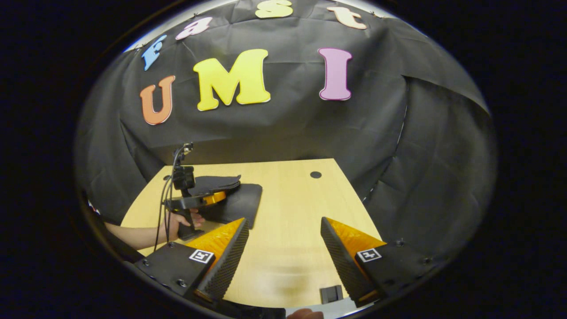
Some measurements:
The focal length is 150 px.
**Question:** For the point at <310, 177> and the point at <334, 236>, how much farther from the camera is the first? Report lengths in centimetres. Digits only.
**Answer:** 51.9

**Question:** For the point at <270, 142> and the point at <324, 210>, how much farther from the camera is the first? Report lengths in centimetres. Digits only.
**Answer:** 21.1

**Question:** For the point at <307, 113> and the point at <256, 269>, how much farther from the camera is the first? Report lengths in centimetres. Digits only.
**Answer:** 31.5

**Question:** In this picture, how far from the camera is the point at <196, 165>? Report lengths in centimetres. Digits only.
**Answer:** 74.1

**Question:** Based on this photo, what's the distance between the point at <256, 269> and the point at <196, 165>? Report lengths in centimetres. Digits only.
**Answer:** 72.2

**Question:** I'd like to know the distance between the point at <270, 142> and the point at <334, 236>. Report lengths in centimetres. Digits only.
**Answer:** 60.2

